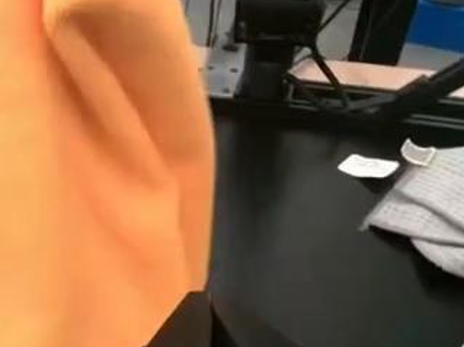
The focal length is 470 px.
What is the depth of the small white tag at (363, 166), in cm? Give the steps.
Physical size: about 5.1 cm
Opposite edges: (340, 162), (393, 172)
Size in the image = sqrt((393 - 340)^2 + (172 - 162)^2) = 54 px
Depth = focal length * physical size / size in the image = 470 * 5.1 / 54 = 44.4 cm
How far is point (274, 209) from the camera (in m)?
0.437
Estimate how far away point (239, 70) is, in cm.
59.5
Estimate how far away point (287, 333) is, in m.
0.341
